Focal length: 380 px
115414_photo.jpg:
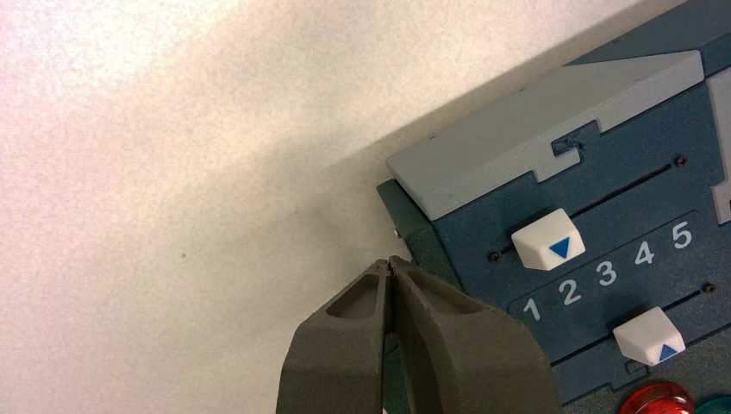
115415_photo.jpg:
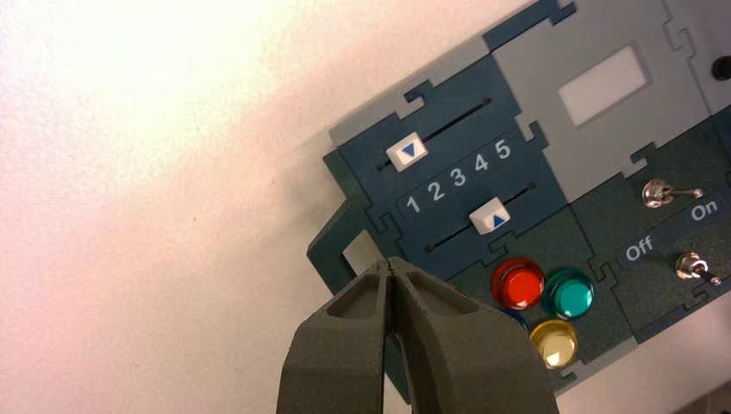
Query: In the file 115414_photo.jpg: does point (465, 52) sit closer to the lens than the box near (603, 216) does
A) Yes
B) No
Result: B
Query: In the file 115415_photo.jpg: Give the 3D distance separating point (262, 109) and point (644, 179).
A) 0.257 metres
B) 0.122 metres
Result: A
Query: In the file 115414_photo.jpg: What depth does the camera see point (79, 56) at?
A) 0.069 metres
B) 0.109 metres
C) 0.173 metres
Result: C
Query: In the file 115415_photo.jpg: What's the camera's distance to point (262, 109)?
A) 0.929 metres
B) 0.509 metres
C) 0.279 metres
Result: C
